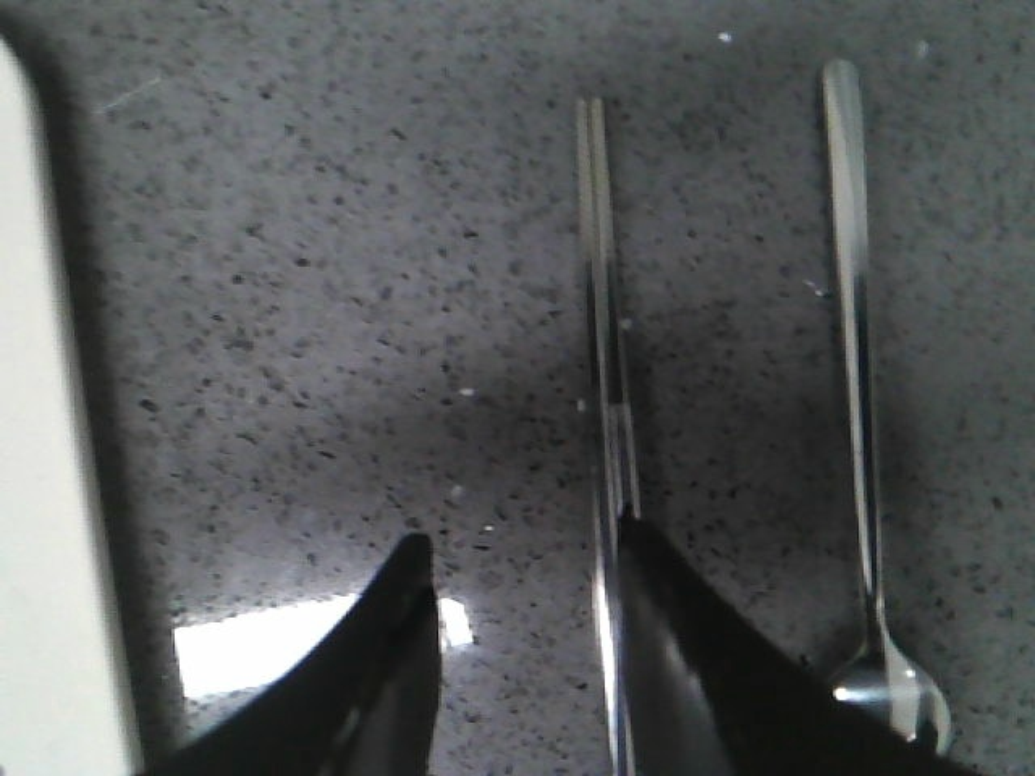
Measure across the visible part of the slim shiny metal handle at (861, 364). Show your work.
True size ≈ 13.8 cm
Endpoints: (839, 60), (882, 631)
Size in the image = √((882 − 839)² + (631 − 60)²) = 573 px
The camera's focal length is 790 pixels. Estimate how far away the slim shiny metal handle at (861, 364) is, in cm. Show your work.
Distance = focal length × true size ÷ size in the image = 790 × 13.8 ÷ 573 = 19.0 cm
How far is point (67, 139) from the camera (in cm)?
19.3
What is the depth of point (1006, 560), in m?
0.19
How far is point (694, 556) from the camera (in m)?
0.19
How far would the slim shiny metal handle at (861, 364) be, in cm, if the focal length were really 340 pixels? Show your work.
Distance = focal length × true size ÷ size in the image = 340 × 13.8 ÷ 573 = 8.2 cm
